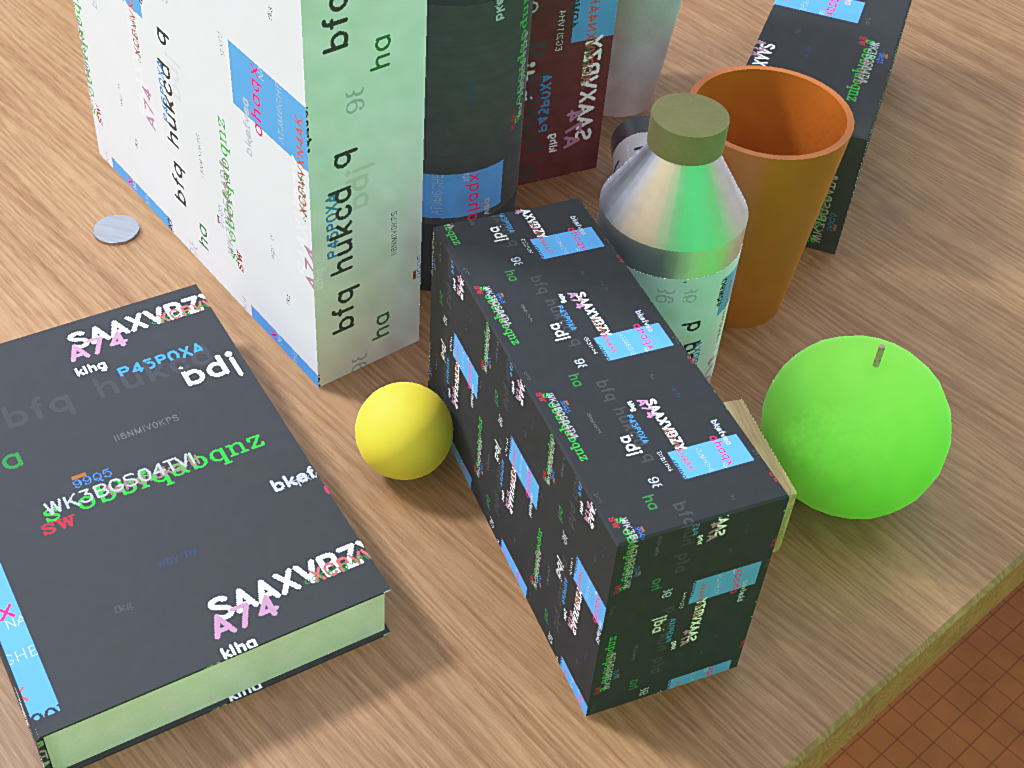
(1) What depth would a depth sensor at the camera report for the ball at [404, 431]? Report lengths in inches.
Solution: about 21.6 inches
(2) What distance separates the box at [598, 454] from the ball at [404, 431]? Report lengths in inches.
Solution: about 4.5 inches
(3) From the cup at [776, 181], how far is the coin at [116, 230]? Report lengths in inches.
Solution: about 12.4 inches
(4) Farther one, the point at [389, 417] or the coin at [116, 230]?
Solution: the coin at [116, 230]
